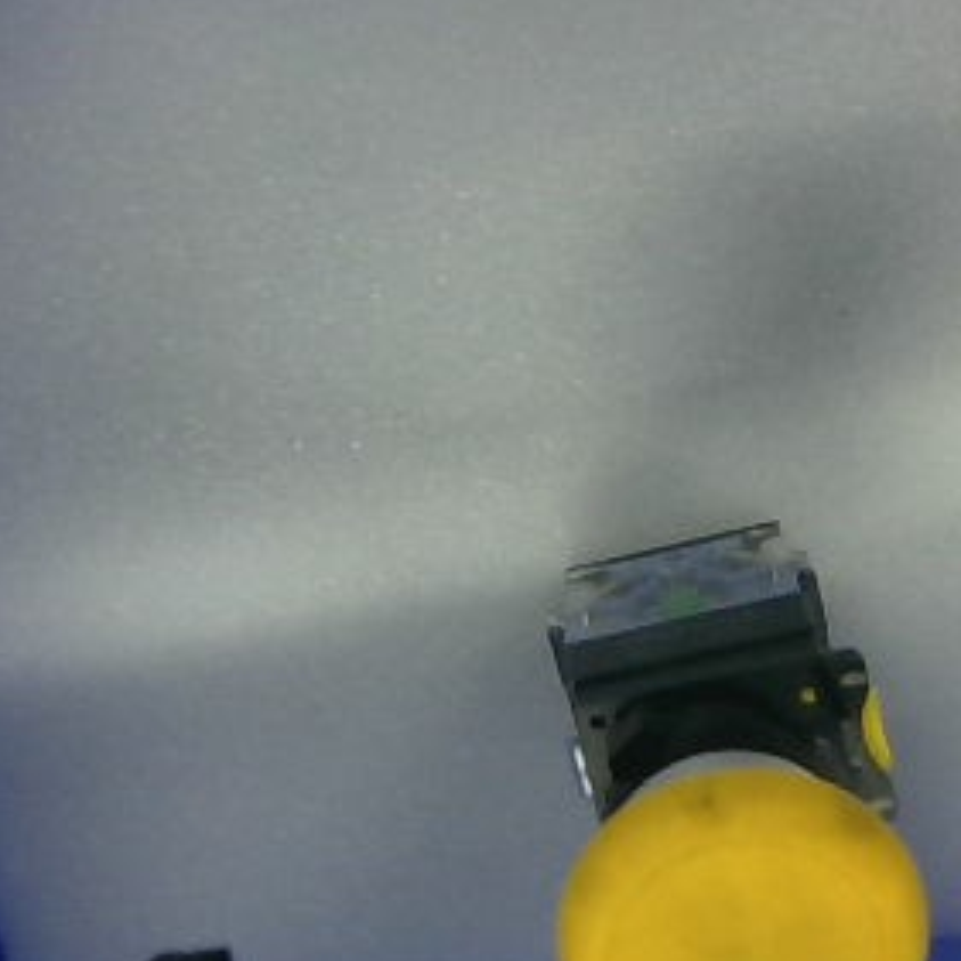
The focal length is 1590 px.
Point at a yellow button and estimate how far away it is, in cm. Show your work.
Position in the image: (743, 918)
Endpoints: (559, 931), (928, 931)
Apparent size = 928 - 559 = 369 px
Actual size ≈ 4.2 cm
Distance from the camera = focal length × actual size / apparent size = 1590 × 4.2 / 369 = 18.1 cm
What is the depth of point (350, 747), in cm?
26.0
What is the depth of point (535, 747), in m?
0.259
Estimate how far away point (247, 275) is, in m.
0.238
